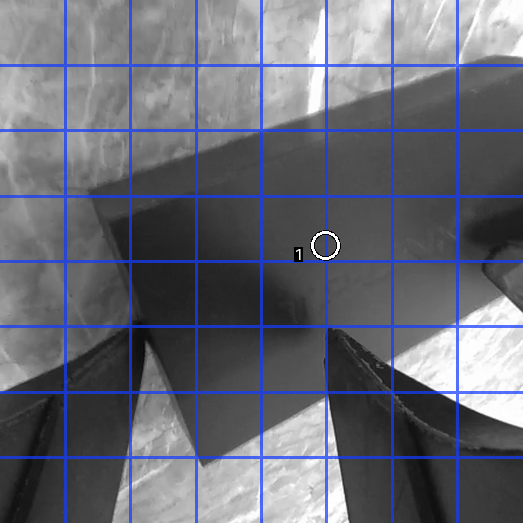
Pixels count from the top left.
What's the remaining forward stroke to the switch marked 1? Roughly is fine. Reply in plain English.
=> Roughly 0.02 meters ahead of the tips.
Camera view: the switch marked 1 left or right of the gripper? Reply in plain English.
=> That's right.
